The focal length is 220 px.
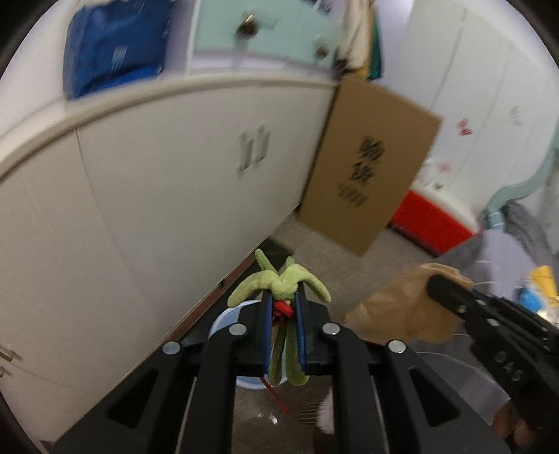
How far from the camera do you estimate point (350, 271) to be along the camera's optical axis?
1068mm

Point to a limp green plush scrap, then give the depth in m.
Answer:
(280, 284), 0.107 m

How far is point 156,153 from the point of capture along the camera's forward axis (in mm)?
287

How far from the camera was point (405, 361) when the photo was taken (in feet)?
0.177

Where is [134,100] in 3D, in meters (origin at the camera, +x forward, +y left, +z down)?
(0.196, 0.197, -0.180)

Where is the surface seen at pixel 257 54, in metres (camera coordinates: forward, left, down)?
(0.436, 0.066, -0.493)

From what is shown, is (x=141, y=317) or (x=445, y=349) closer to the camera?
(x=445, y=349)

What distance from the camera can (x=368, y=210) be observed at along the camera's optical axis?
978 millimetres

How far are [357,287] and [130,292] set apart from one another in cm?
96.1

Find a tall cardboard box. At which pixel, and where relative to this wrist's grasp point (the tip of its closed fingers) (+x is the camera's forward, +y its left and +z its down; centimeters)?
(367,164), offset (72.2, -37.6, -33.6)

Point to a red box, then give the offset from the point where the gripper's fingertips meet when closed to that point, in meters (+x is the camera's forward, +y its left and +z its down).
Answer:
[433, 220], offset (0.991, -0.974, -0.119)

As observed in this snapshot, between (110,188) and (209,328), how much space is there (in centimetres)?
67.0

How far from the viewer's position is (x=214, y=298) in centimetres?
82.2

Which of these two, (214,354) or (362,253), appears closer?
(214,354)

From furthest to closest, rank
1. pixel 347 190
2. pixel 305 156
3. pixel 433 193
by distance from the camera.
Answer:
pixel 433 193
pixel 347 190
pixel 305 156

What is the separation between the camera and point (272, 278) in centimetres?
11.1

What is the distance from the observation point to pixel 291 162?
0.797m

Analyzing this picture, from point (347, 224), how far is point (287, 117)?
26.37 inches

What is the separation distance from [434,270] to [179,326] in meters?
0.796

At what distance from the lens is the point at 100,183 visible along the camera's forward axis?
0.218 m

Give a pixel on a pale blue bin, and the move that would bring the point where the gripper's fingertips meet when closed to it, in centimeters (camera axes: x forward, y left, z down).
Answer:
[224,320], offset (41.0, 15.6, 20.2)
